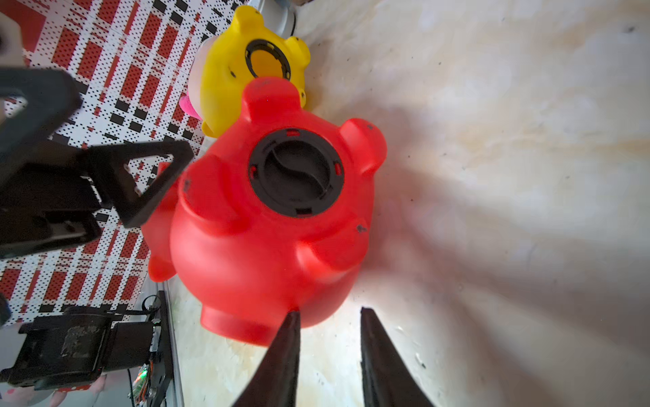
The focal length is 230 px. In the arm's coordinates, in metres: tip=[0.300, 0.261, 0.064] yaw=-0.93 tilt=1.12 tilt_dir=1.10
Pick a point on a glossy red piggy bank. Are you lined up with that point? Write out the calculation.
Glossy red piggy bank: at (258, 226)
Going straight down, the gripper lands at: (392, 329)
Offset right in the picture ≈ -0.004 m
Offset up in the picture ≈ 0.033 m
Picture right, in the arm's axes = (cos(yaw), sin(yaw)) = (cos(-0.93), sin(-0.93)) = (0.598, -0.802)
Picture up, in the arm's axes = (-sin(yaw), cos(yaw)) = (0.802, 0.598)
Move = offset right * picture right + offset up * picture up = -0.004 * (0.598, -0.802) + 0.033 * (0.802, 0.598) = (0.024, 0.023) m
New position = tip + move = (0.300, 0.261) + (0.024, 0.023) = (0.324, 0.284) m
Length of the move = sqrt(0.024^2 + 0.023^2) = 0.033 m
Lined up (within 0.02 m)? 0.033 >= 0.02, so no
